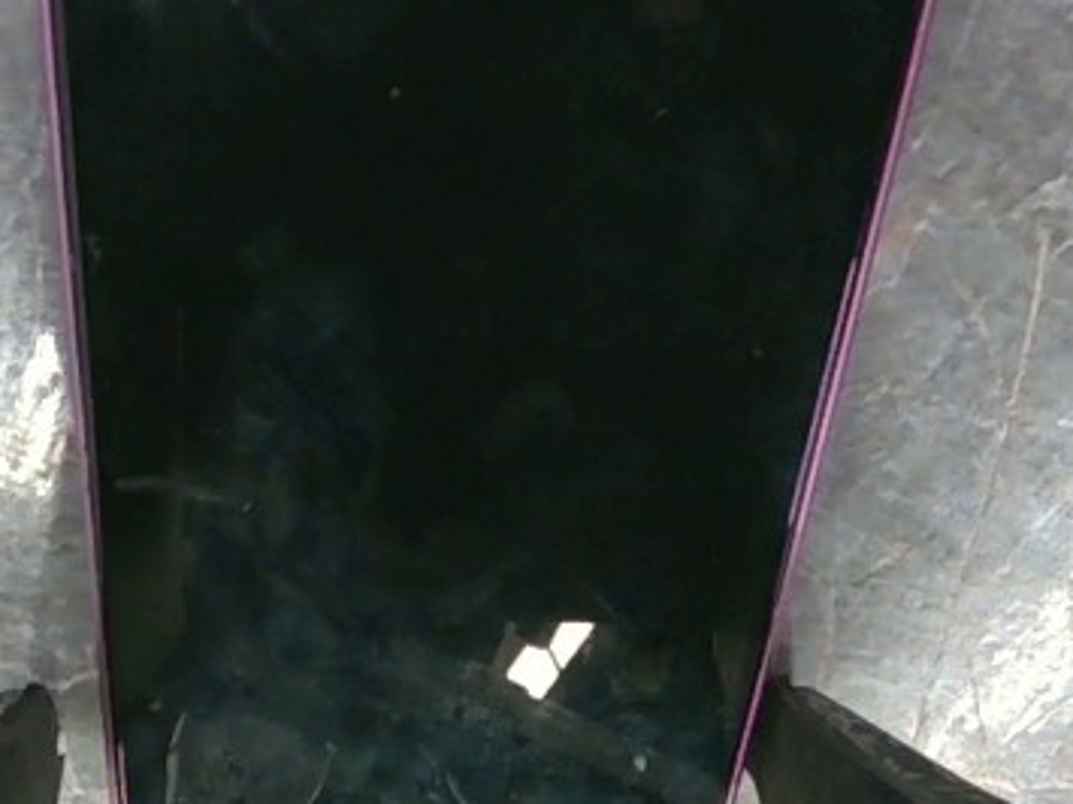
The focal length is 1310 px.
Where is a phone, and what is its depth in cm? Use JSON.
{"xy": [482, 61], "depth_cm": 10.9}
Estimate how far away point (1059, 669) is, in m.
0.147
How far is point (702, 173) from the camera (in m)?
0.114
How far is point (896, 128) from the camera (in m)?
0.113
